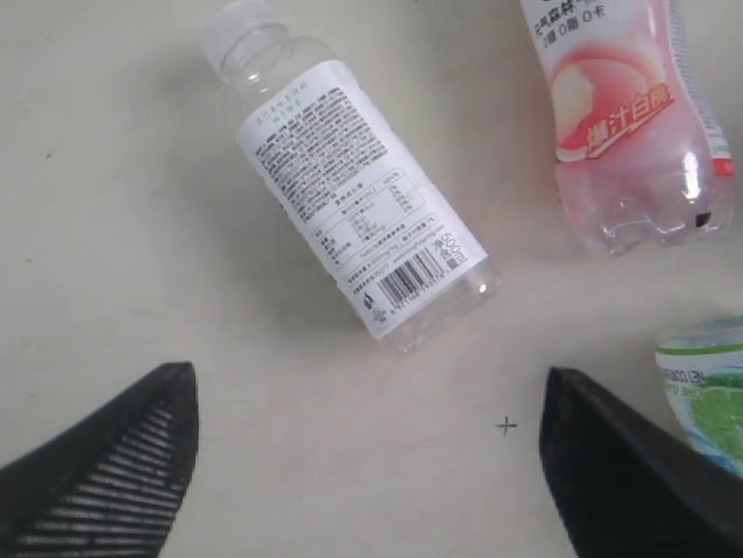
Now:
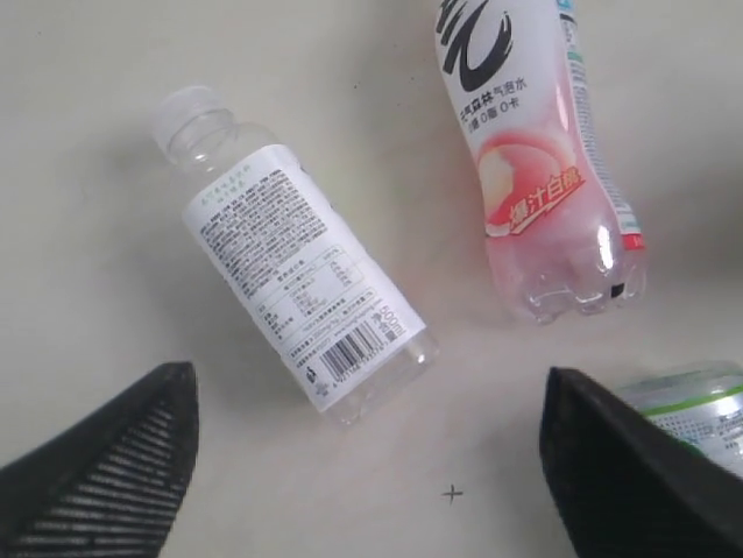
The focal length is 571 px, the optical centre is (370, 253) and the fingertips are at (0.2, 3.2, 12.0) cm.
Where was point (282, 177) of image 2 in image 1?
[340, 95]
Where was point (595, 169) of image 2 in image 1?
[686, 87]
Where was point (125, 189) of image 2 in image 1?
[177, 110]
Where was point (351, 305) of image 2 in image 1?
[411, 231]
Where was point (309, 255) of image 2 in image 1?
[368, 178]
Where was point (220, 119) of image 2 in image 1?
[274, 34]
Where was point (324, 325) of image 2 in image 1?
[382, 251]
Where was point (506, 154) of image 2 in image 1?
[586, 70]
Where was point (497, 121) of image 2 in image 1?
[578, 33]
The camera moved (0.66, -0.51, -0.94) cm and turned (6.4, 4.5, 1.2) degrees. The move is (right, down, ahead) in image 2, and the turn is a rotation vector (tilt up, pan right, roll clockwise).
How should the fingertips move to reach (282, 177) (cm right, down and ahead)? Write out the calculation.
Same point in image 1: (340, 95)
Lens distortion: small
With the camera's turn undone = (340, 95) rotated by (-6.4, -4.5, -1.2) degrees = (293, 162)
Parallax in y = 162 - 177 = -15 px
Pixels from centre = 162 - 253 = -91 px
Depth = (focal length * move down - pixels from centre * move ahead) / parallax = (571 * (-0.51) - (-91) * (-0.94)) / (-15) = (-291.21 - 85.54) / (-15) = -376.75 / (-15) = 25.1 cm
Right of the camera = (x - centre x) * depth / focal length = (282 - 370) * 25.1 / 571 = -3.9 cm
Down from the camera = (y - centre y) * depth / focal length = (177 - 253) * 25.1 / 571 = -3.3 cm
Offset = (right, down, depth) - fingertips = (-3.9, -3.3, 25.1) - (0.2, 3.2, 12.0) = (-4.1, -6.5, 13.1) cm
Between the fingers? no
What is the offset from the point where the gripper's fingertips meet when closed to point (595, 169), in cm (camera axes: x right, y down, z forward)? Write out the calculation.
Same point in image 1: (686, 87)
Lens distortion: small
With the camera's turn undone = (686, 87) rotated by (-6.4, -4.5, -1.2) degrees = (620, 154)
Parallax in x = 620 - 595 = 25 px
Pixels from centre = 620 - 370 = 250 px
Depth = (focal length * move right - pixels from centre * move ahead) / parallax = (571 * 0.66 - 250 * (-0.94)) / 25 = (376.86 - (-235)) / 25 = 611.86 / 25 = 24.5 cm
Right of the camera = (x - centre x) * depth / focal length = (595 - 370) * 24.5 / 571 = 9.7 cm
Down from the camera = (y - centre y) * depth / focal length = (169 - 253) * 24.5 / 571 = -3.6 cm
Offset = (right, down, depth) - fingertips = (9.7, -3.6, 24.5) - (0.2, 3.2, 12.0) = (9.5, -6.8, 12.5) cm
Between the fingers? no
